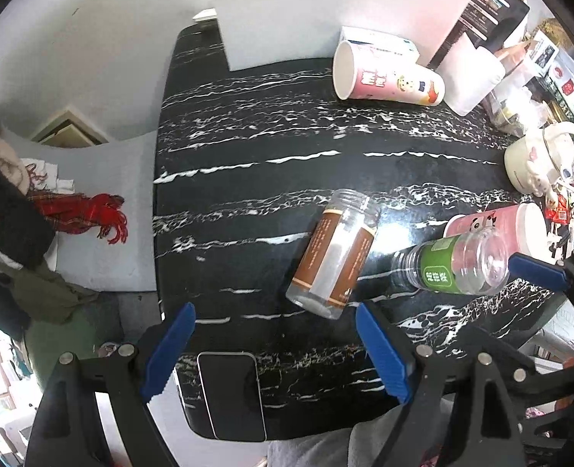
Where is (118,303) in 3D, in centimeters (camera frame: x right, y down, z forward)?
(-88.8, 37.3, 97.9)

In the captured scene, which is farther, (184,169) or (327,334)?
(184,169)

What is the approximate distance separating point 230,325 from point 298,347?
3.33 inches

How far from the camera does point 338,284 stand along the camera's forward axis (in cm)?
20.9

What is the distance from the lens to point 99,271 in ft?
1.750

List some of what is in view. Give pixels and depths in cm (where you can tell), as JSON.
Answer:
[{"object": "green-labelled clear bottle", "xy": [452, 263]}, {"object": "dark phone", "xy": [231, 396], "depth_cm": 24.0}, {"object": "pink paper cup", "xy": [384, 82], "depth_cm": 24.6}]

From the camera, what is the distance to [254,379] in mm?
246

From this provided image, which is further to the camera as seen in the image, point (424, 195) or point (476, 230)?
point (424, 195)

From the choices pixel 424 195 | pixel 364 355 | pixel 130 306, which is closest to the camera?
pixel 364 355

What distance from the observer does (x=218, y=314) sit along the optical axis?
262mm

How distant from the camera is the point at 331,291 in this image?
0.207 meters

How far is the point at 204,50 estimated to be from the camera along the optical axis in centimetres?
32.6

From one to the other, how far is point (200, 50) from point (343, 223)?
1.371 feet

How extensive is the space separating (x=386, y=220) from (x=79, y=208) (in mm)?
800

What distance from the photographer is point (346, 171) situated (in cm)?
28.9

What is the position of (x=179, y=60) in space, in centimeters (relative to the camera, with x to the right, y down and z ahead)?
(-20.0, -33.0, 32.4)

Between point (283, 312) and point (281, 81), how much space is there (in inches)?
13.06

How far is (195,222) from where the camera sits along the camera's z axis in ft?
0.913
